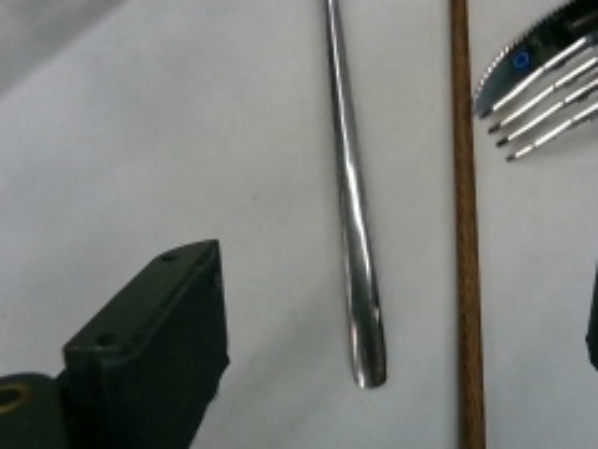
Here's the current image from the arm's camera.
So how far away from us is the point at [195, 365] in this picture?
8.9 cm.

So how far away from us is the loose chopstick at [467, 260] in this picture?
15.6 cm.

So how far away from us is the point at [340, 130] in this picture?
16.5 cm.

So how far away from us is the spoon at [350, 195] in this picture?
16.0 cm.

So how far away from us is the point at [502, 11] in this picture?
17.5 cm.

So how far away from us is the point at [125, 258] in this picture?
15.7 cm.

